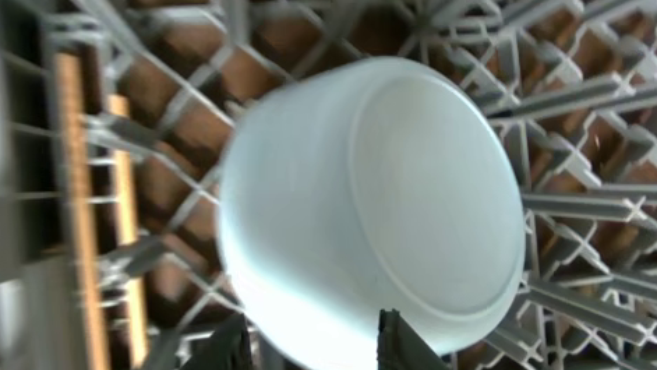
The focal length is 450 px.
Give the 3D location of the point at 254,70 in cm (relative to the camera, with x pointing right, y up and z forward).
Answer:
(-4.1, 6.3, 24.9)

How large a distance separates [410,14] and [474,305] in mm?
182

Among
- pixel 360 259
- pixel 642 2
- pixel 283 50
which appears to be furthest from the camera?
pixel 642 2

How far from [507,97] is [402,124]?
0.15m

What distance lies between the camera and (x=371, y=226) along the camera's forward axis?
123mm

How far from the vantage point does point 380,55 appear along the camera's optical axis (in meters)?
0.26

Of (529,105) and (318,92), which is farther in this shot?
(529,105)

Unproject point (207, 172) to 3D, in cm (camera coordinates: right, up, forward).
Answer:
(-6.7, 0.7, 24.6)

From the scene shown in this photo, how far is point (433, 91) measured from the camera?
0.493 feet

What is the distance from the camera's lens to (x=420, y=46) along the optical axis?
0.856 ft

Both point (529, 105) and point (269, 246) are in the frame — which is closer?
point (269, 246)

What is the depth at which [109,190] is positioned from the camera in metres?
0.23

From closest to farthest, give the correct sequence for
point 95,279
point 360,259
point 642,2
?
1. point 360,259
2. point 95,279
3. point 642,2

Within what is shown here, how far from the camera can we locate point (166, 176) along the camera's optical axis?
0.24m

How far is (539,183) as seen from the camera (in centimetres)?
27.2

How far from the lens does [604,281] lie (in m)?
0.28

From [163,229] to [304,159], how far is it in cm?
14.3

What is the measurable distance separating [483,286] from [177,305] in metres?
0.17

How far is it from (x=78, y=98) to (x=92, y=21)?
0.04 metres

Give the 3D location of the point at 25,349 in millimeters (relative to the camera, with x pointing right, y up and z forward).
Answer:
(-120, -65, 172)

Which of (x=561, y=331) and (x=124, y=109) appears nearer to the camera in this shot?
(x=124, y=109)

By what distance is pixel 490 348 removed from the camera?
27.1cm

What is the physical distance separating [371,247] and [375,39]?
0.17 m
